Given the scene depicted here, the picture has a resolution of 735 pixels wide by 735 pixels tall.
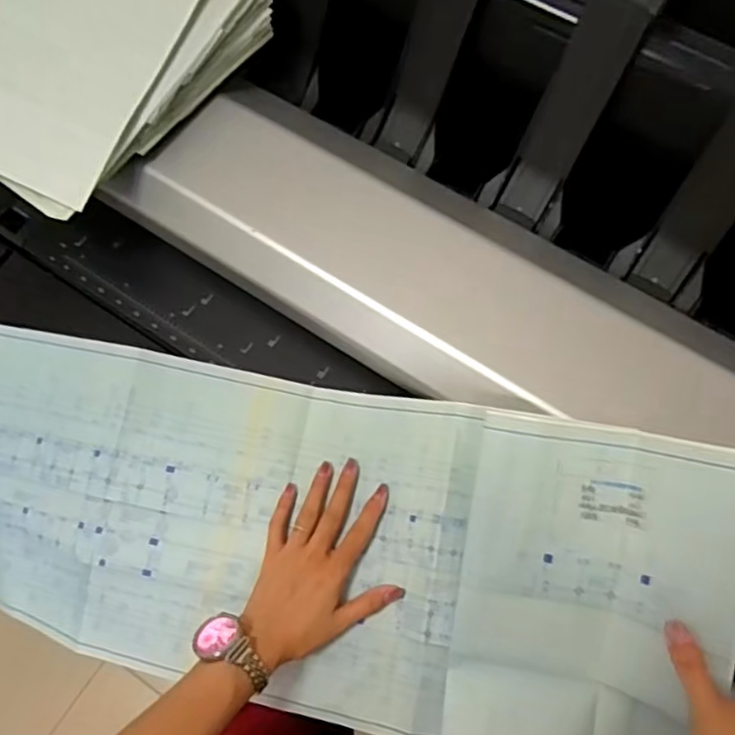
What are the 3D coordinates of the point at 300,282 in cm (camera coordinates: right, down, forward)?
(-6.2, -7.6, 60.2)

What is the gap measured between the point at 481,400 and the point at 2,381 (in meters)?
0.478

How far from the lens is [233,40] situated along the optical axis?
668 millimetres

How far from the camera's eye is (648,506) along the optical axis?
506 mm

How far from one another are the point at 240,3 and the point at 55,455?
47.7 cm

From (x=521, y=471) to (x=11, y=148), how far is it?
21.54 inches

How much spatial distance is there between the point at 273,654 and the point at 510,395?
29.1 centimetres

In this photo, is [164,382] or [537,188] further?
[537,188]

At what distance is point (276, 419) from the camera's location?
62.2cm

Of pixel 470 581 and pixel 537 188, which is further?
pixel 537 188

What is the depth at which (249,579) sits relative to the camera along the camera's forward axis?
1.889ft

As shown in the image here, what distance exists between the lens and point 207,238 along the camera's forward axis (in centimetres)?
61.8

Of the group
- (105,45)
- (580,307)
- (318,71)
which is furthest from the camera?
(318,71)

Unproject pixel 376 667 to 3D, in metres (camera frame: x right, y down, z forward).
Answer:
(0.008, 0.266, 0.550)

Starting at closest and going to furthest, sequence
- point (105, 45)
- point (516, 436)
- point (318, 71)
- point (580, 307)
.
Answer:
point (516, 436), point (580, 307), point (105, 45), point (318, 71)

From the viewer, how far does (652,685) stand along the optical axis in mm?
513

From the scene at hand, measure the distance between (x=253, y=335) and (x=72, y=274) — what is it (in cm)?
21.0

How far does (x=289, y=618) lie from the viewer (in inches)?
20.48

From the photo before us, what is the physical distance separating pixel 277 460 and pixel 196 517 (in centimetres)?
9.2

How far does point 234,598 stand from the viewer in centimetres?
57.7

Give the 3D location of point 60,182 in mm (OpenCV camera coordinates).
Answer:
(-286, -170, 615)

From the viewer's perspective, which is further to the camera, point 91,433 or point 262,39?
point 262,39

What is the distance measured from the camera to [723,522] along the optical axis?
17.92 inches
